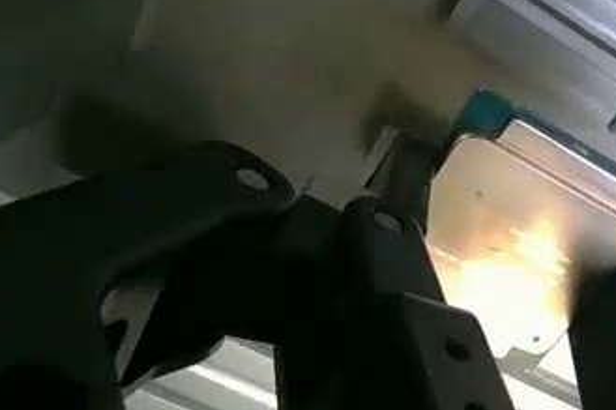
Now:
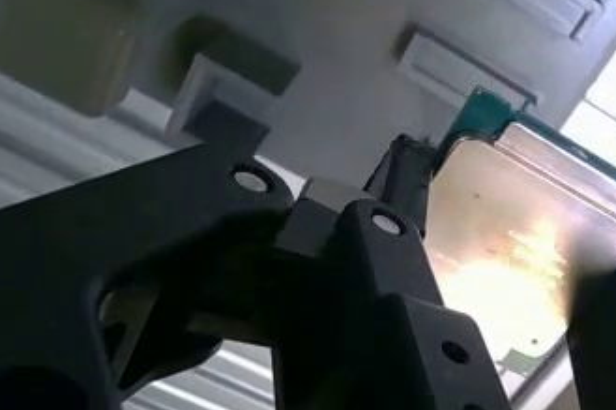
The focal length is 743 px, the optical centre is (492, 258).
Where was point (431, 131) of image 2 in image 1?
hidden
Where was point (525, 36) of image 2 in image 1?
hidden
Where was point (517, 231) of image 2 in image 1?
moved
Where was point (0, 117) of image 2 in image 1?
out of view
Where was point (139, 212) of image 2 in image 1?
on the gripper
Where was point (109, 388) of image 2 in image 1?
on the gripper
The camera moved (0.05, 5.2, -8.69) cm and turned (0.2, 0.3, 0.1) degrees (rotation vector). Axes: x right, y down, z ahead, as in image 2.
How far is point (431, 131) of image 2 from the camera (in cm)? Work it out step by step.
In image 1: hidden, so can't triangulate
Estimated depth ≈ 32.2 cm
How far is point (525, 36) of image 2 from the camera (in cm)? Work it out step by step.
In image 1: hidden, so can't triangulate
Estimated depth ≈ 30.0 cm
